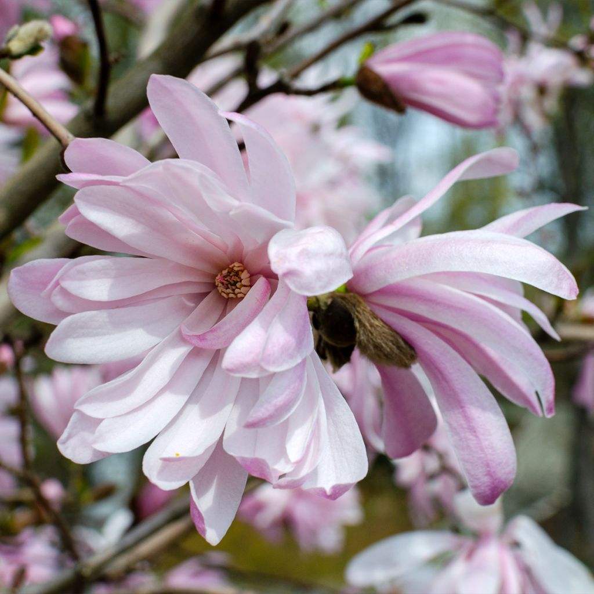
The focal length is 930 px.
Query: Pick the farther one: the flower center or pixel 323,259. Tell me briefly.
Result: My answer is the flower center.
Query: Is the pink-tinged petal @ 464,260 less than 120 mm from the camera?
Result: No
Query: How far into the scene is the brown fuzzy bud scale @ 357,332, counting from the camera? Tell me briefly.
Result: Estimated at 211 mm.
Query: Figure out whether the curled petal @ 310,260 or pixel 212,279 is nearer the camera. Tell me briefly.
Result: That would be the curled petal @ 310,260.
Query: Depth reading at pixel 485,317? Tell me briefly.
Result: I'd estimate 199 mm.
